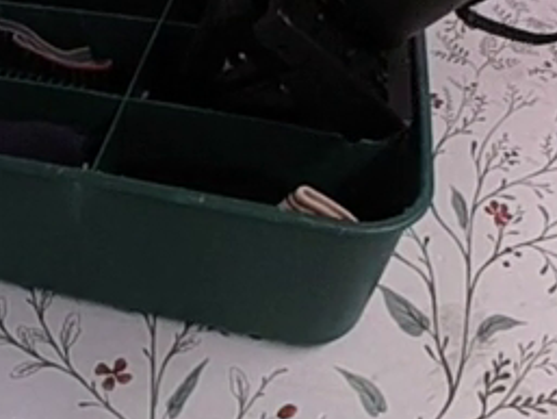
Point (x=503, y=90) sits 0.446 m from the camera.
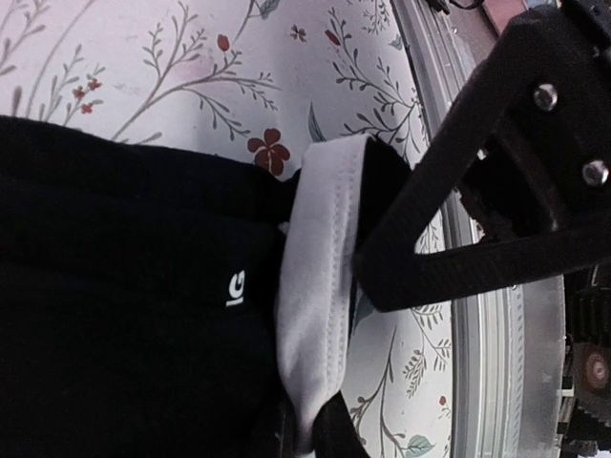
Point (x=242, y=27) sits 0.117 m from the camera.
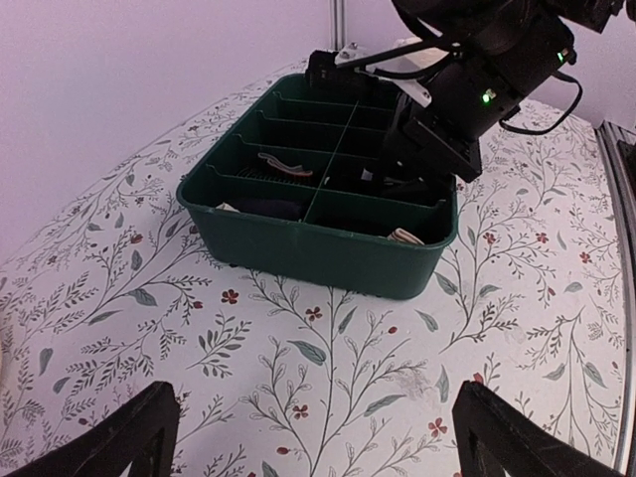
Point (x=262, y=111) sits 0.402 m from the camera.
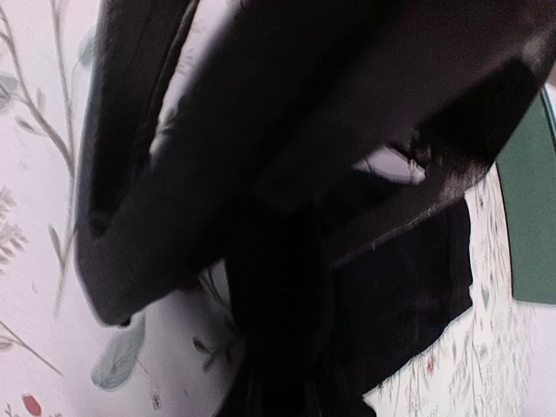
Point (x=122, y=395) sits 0.073 m from the camera.
